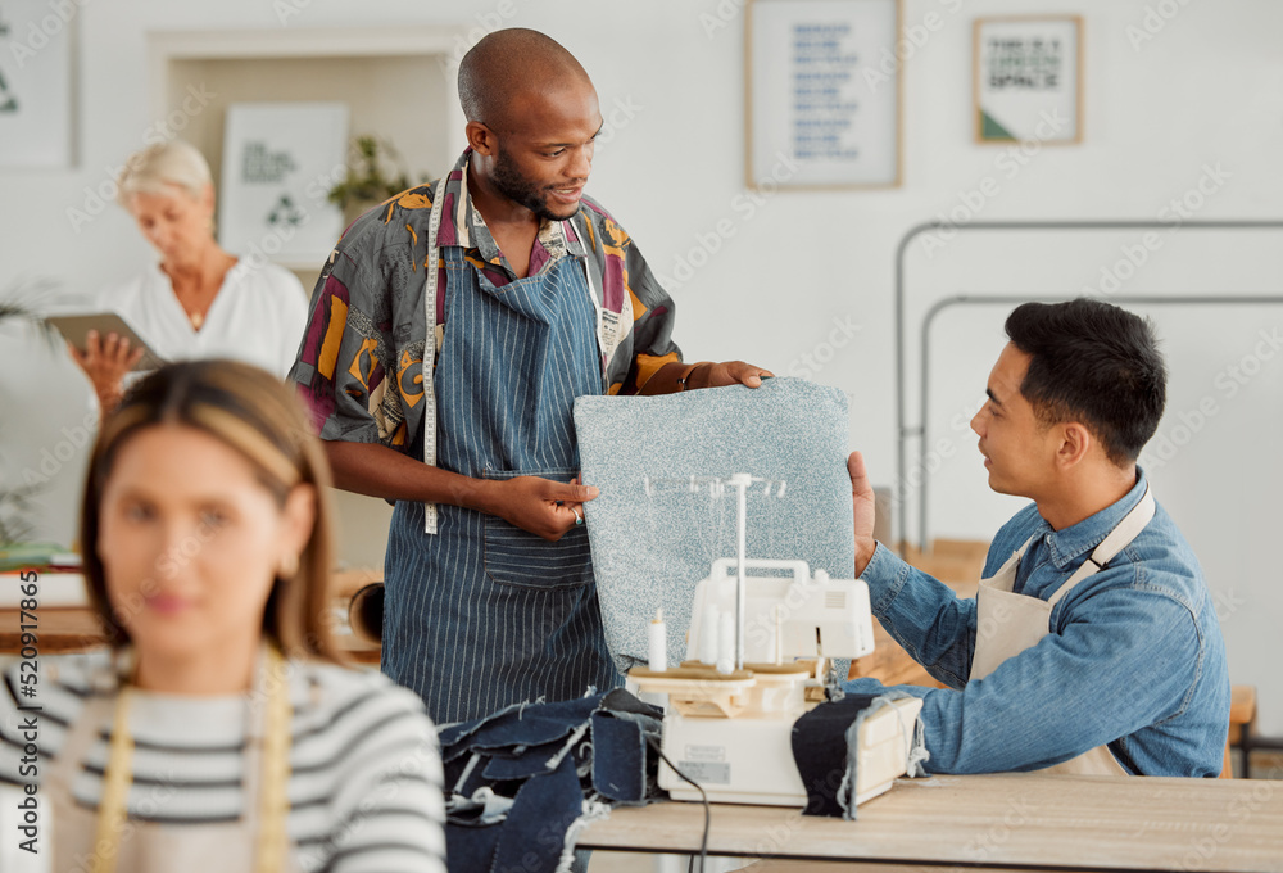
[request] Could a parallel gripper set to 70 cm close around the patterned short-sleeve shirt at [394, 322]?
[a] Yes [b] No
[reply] a
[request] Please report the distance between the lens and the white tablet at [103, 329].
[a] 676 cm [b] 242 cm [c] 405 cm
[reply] c
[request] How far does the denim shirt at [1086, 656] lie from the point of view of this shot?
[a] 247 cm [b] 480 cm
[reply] a
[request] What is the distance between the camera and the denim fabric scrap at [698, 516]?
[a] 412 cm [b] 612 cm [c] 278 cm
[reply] c
